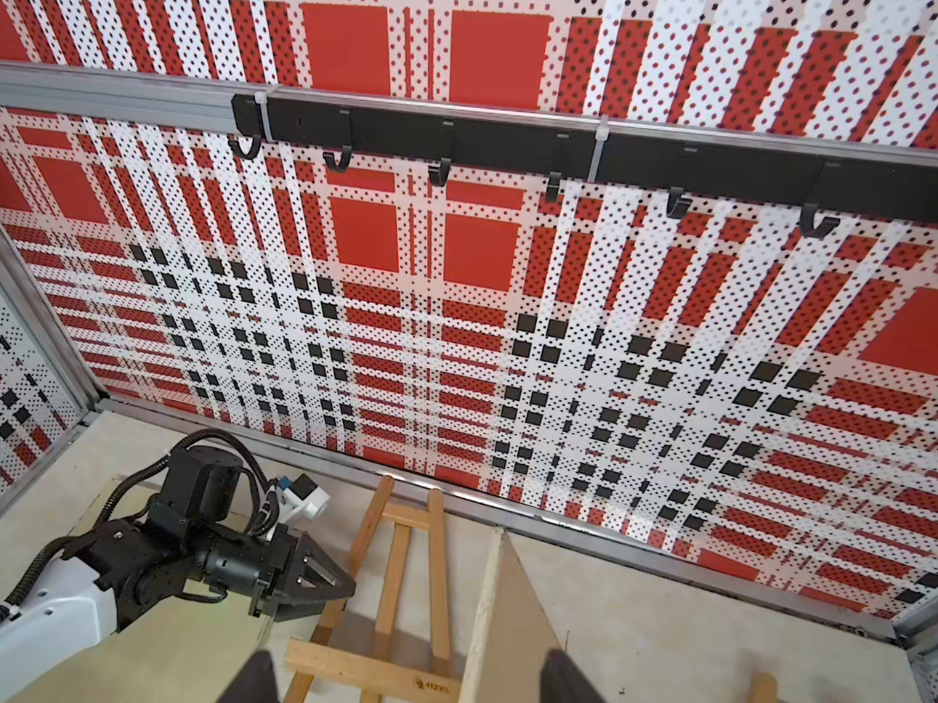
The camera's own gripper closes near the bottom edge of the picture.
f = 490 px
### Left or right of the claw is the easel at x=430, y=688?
Confirmed: right.

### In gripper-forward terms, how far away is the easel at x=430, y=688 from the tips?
That'd be 252 millimeters.

